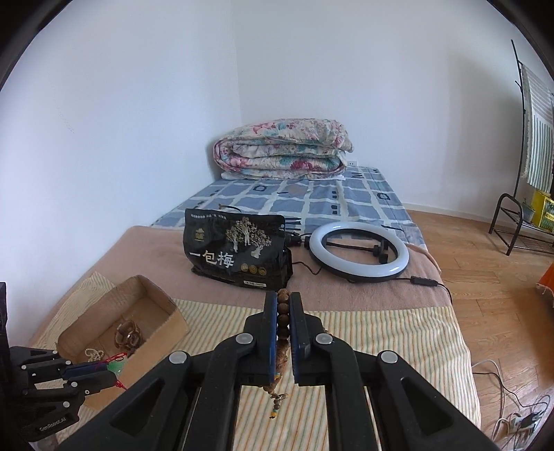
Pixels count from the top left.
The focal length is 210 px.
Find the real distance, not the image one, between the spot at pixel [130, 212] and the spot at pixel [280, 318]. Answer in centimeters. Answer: 79.8 cm
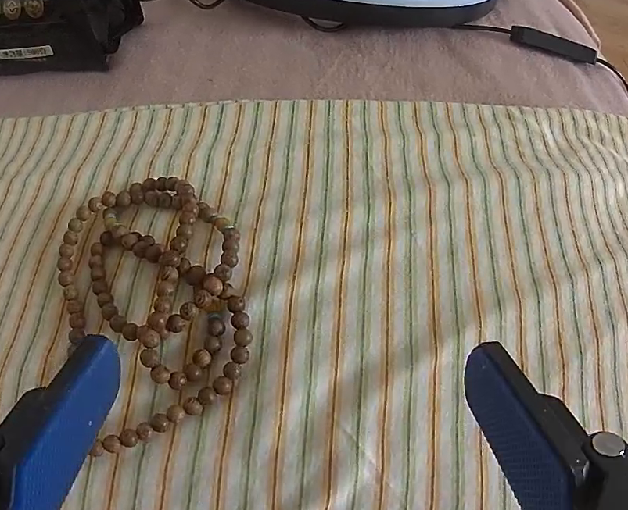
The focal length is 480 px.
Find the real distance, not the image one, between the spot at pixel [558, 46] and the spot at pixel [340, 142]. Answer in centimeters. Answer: 20.2 cm
